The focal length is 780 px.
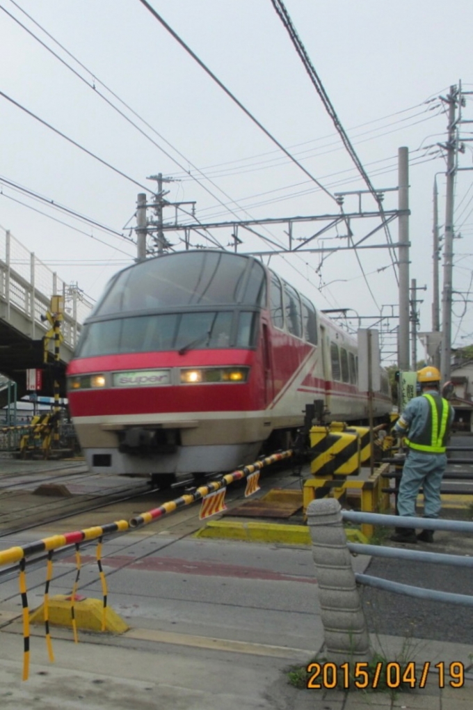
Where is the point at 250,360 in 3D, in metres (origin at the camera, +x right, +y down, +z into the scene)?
(0.18, 0.07, 9.91)

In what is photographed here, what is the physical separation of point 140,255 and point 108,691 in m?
19.7

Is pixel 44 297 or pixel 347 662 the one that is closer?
pixel 347 662

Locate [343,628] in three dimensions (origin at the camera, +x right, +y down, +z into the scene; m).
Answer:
(0.58, 1.48, 4.20)

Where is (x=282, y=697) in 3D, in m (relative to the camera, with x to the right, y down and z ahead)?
(0.23, 1.75, 3.98)

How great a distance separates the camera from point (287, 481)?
43.7ft

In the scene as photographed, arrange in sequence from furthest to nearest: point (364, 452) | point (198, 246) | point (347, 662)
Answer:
1. point (198, 246)
2. point (364, 452)
3. point (347, 662)

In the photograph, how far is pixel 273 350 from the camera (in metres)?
11.0

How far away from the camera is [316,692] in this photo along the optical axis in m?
4.02

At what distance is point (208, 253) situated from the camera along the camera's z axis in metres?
11.3

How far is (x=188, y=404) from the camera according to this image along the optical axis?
31.7 feet

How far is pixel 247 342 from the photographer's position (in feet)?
32.9

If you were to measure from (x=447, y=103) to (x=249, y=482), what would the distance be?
75.9 ft

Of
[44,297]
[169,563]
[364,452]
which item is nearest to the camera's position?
[169,563]

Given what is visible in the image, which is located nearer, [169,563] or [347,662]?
[347,662]

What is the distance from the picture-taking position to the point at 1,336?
803 inches

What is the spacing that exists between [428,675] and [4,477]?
465 inches

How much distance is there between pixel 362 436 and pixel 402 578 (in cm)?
270

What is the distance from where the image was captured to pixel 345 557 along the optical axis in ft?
14.0

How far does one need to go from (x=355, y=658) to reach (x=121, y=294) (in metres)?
7.72

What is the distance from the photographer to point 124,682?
13.6 feet

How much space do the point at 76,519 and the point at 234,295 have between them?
11.8 feet

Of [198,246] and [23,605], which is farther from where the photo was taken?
[198,246]
